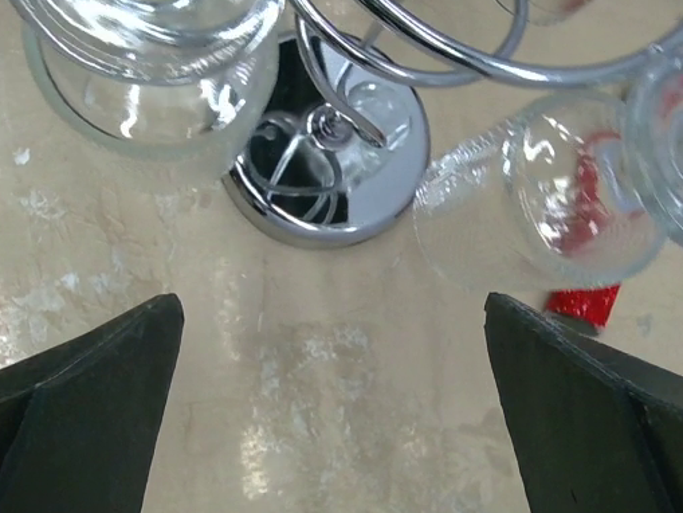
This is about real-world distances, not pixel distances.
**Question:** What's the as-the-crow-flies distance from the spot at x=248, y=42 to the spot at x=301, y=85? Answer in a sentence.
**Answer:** The distance of the spot at x=248, y=42 from the spot at x=301, y=85 is about 23.4 centimeters.

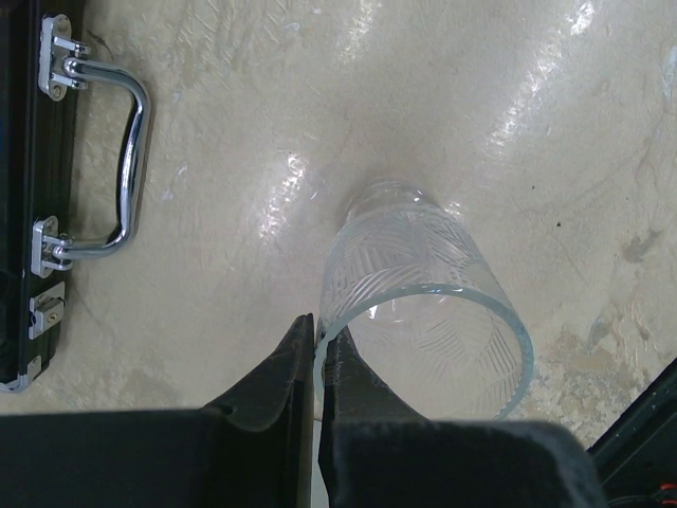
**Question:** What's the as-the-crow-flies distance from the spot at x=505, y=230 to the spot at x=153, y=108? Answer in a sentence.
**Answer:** The distance of the spot at x=505, y=230 from the spot at x=153, y=108 is about 20.1 centimeters.

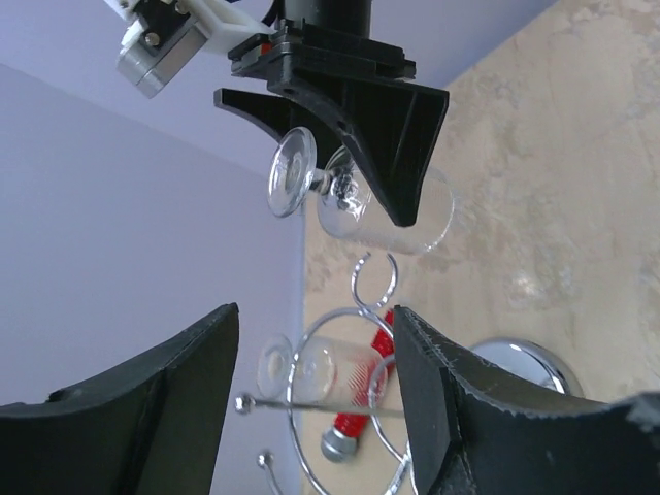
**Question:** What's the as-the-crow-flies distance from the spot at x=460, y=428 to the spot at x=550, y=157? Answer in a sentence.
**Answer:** The distance of the spot at x=460, y=428 from the spot at x=550, y=157 is about 47.9 centimeters.

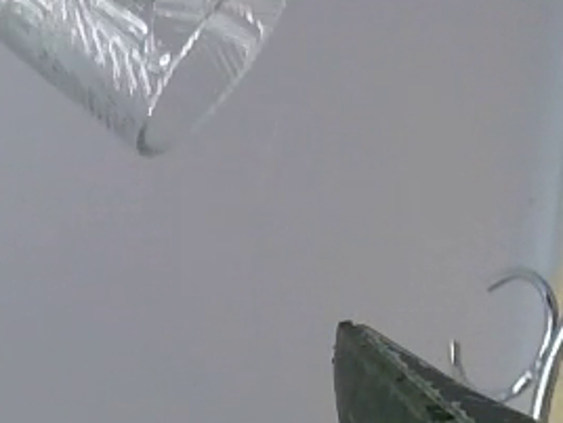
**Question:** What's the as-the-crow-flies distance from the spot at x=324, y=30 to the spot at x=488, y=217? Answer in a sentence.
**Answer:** The distance of the spot at x=324, y=30 from the spot at x=488, y=217 is about 20.7 centimeters.

